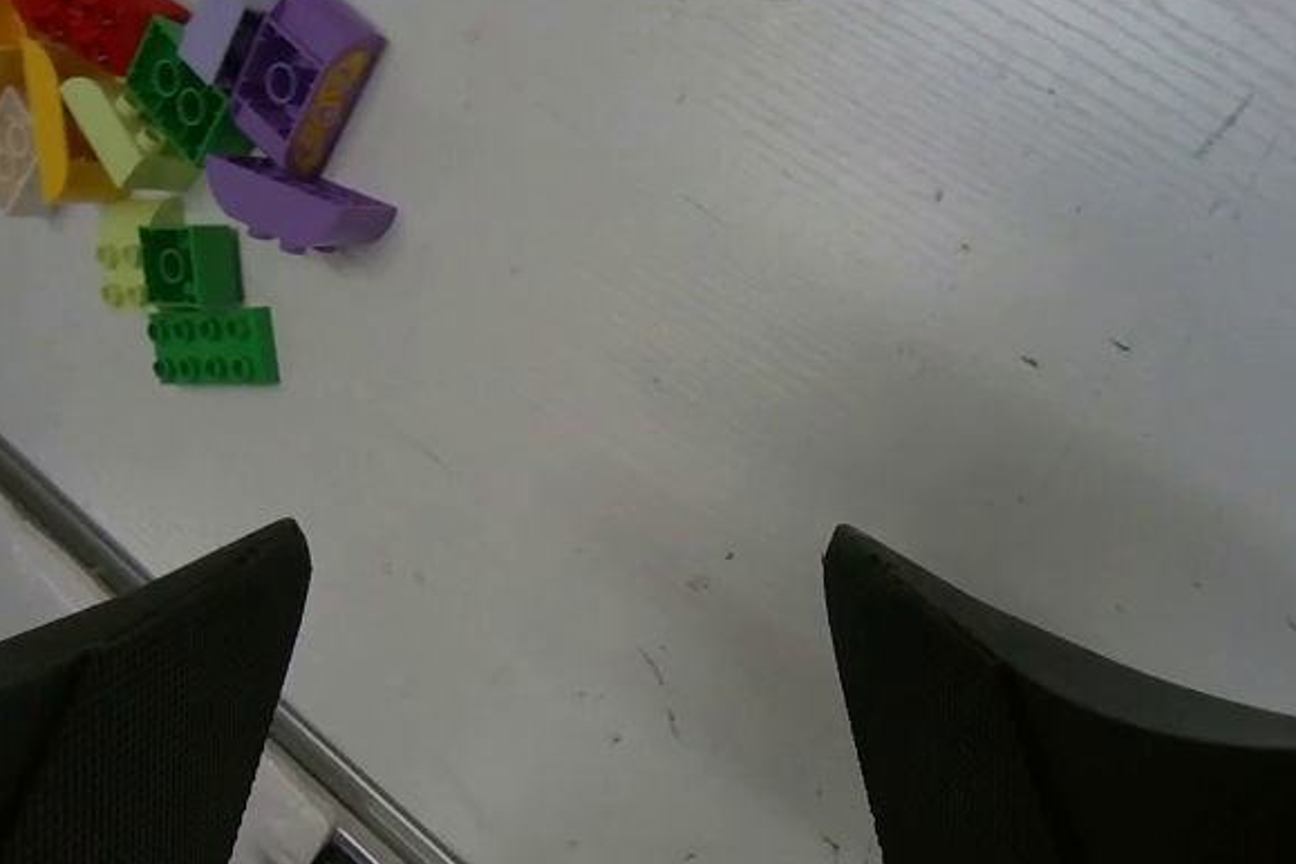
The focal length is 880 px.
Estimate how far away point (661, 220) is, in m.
0.277
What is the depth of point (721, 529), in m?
0.291
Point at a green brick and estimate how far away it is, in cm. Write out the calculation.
Location: (204, 345)
Endpoints: (213, 314), (213, 383)
Span in pixels = 383 - 314 = 69 px
Real span ≈ 2.9 cm
Distance from the camera = focal length * real span / span in pixels = 880 * 2.9 / 69 = 37.0 cm
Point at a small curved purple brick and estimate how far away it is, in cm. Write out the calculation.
Location: (283, 209)
Endpoints: (209, 181), (372, 239)
Span in pixels = sqrt((372 - 209)^2 + (239 - 181)^2) = 173 px
Real span ≈ 6.2 cm
Distance from the camera = focal length * real span / span in pixels = 880 * 6.2 / 173 = 31.5 cm
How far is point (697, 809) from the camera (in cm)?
32.0
